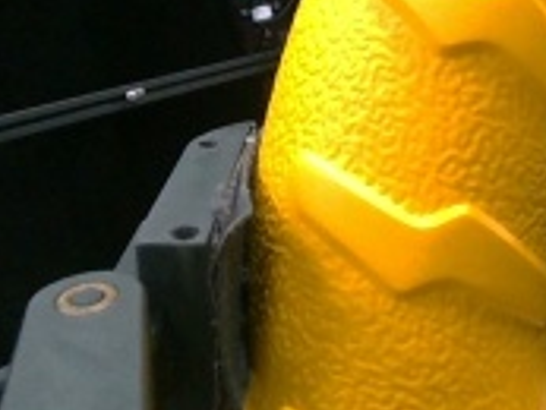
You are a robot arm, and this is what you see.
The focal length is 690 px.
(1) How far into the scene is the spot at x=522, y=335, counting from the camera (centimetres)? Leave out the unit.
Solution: 7.5
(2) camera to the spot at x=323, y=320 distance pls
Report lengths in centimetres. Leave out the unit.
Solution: 7.8
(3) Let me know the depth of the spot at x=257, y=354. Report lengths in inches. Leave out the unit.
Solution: 3.4
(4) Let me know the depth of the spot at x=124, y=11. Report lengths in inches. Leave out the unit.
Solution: 49.1
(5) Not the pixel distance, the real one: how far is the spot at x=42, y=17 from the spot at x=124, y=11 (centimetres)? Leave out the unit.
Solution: 15.4
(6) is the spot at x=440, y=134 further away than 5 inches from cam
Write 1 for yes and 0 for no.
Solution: 0
